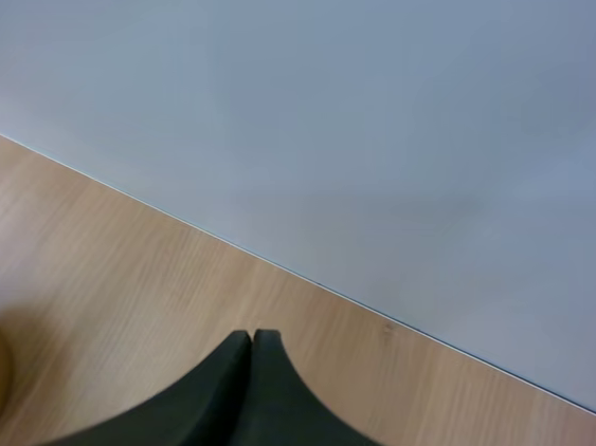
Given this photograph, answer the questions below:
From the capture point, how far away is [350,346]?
0.360m

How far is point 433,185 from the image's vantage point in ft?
0.698

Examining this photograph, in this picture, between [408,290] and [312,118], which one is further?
[408,290]

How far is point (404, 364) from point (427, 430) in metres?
0.055

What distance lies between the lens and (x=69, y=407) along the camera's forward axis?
34.7cm

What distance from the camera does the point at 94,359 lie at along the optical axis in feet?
1.191

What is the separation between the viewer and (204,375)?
85 millimetres

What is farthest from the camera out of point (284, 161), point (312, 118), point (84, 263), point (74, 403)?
point (84, 263)

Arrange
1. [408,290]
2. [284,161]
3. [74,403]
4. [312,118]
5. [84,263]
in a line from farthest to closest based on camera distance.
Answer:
[84,263]
[74,403]
[408,290]
[284,161]
[312,118]

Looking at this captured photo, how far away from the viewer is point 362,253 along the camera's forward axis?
30.3 centimetres

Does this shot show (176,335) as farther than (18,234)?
No

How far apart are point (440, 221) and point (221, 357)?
17.3cm

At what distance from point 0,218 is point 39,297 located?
0.105 m

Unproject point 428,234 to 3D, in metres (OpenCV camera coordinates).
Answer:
(0.079, 0.007, 0.247)

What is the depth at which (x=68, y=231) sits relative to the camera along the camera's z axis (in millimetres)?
416

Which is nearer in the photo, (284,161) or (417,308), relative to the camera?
(284,161)

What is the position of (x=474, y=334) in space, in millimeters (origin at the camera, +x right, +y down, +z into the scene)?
(142, 90, 324)

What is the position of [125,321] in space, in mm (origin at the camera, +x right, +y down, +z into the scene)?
(-159, 92, 376)

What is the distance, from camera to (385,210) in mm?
249

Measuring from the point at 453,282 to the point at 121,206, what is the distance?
1.082ft

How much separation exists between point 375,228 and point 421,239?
0.102 feet

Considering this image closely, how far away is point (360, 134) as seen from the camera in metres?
0.208

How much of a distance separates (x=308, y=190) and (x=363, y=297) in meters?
0.141
